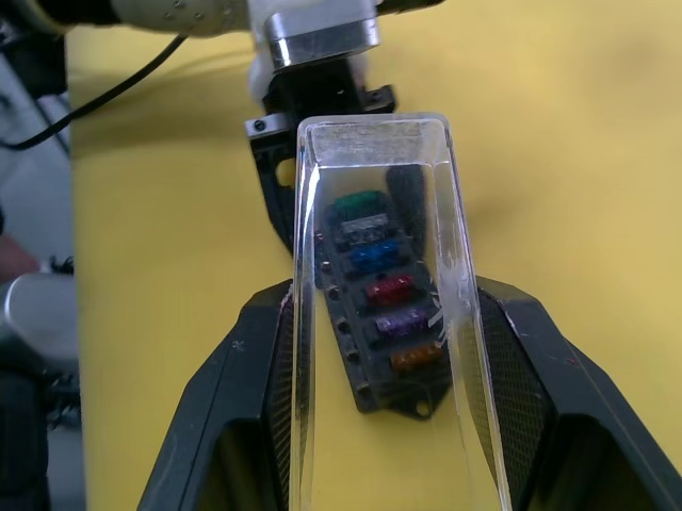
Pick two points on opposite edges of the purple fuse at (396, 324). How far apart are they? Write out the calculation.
Physical size ~ 2.0 cm
Opposite edges: (377, 330), (427, 316)
Apparent size = sqrt((427 - 377)**2 + (330 - 316)**2) = 52 px
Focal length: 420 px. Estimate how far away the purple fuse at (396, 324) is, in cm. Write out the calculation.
Depth = focal length * physical size / apparent size = 420 * 2.0 / 52 = 16.2 cm
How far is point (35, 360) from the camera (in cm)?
34.4
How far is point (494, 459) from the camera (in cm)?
7.3
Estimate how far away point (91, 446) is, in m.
0.175
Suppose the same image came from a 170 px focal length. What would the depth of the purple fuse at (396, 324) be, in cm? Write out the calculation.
Depth = focal length * physical size / apparent size = 170 * 2.0 / 52 = 6.5 cm
